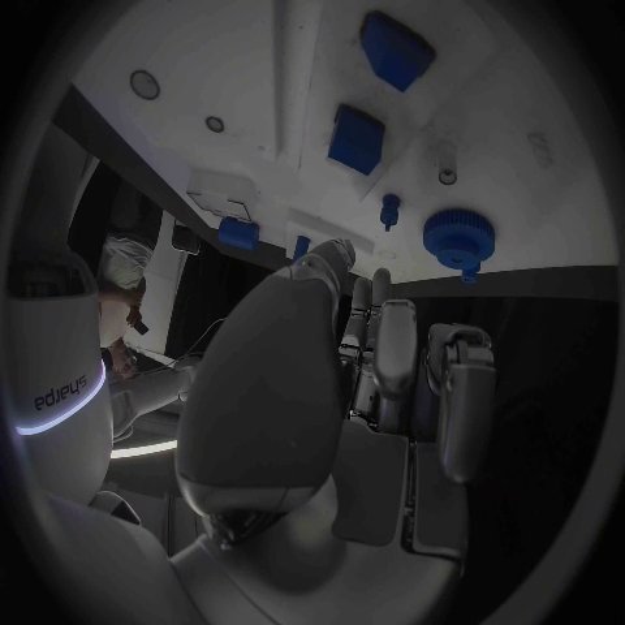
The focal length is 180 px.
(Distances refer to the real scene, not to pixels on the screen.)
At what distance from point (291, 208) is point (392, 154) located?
0.416 ft

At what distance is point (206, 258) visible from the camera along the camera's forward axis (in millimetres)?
1407

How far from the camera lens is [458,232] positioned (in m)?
0.097

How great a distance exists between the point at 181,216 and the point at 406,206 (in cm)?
40.6

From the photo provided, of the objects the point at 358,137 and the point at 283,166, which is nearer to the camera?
the point at 358,137

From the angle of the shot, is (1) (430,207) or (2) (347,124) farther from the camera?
(1) (430,207)

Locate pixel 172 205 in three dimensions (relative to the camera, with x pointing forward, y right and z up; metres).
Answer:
(0.236, -0.261, 0.160)

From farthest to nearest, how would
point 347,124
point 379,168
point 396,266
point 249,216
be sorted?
point 396,266, point 249,216, point 379,168, point 347,124

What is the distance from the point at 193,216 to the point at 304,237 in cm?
25.8

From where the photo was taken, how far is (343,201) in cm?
13.7

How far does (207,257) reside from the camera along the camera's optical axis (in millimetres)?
1405

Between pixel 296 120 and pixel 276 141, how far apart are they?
0.052 ft

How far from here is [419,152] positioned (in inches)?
2.75

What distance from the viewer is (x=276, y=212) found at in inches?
7.57

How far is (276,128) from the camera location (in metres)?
0.075

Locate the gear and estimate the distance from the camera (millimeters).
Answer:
(458,237), 100 millimeters

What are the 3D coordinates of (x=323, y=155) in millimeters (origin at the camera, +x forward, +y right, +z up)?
(86, 5, 74)

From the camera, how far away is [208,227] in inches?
13.27
